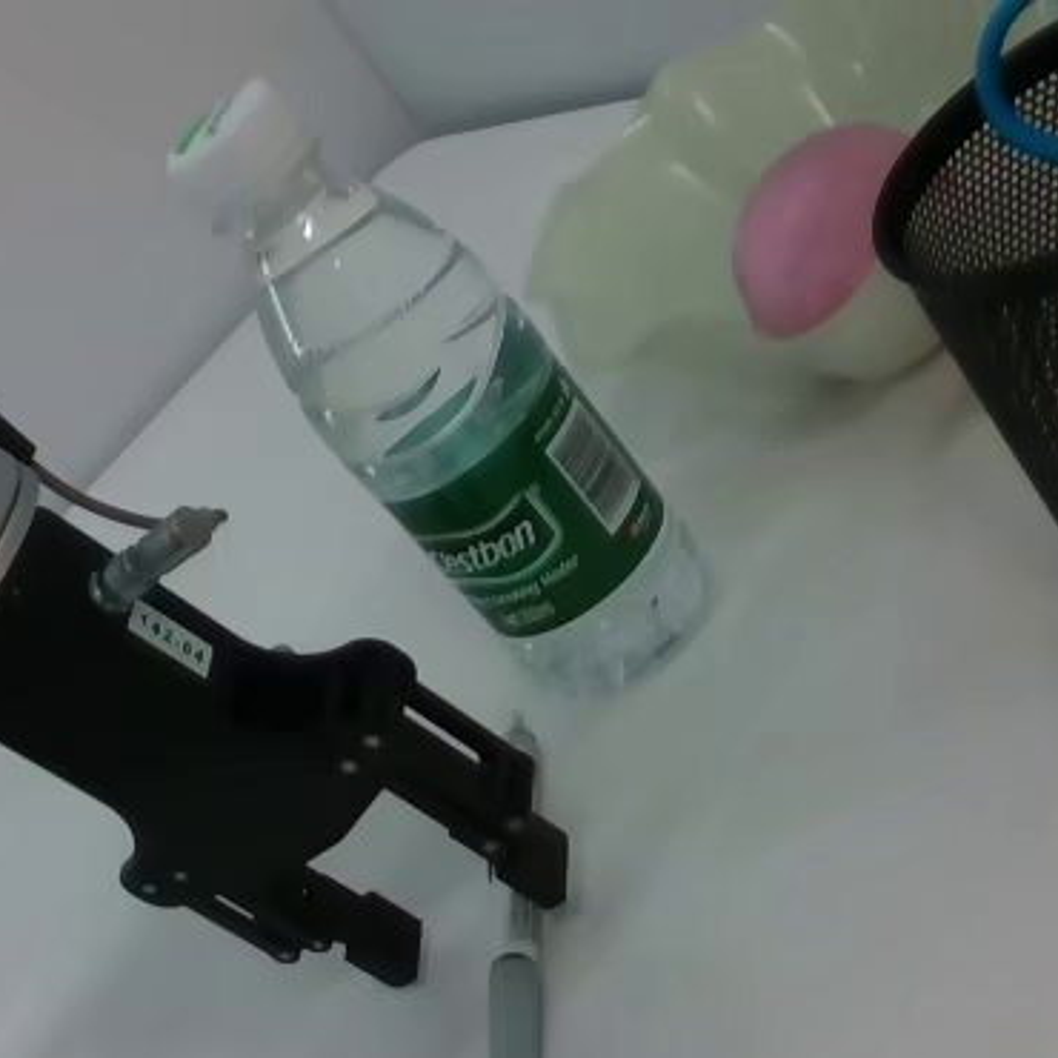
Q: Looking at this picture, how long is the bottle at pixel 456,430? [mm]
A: 179 millimeters
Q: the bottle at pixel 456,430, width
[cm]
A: 5.9 centimeters
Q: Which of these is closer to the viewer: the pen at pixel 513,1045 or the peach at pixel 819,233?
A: the pen
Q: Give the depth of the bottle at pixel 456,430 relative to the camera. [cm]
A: 42.0 centimeters
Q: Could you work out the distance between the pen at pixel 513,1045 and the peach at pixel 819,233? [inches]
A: 9.0 inches
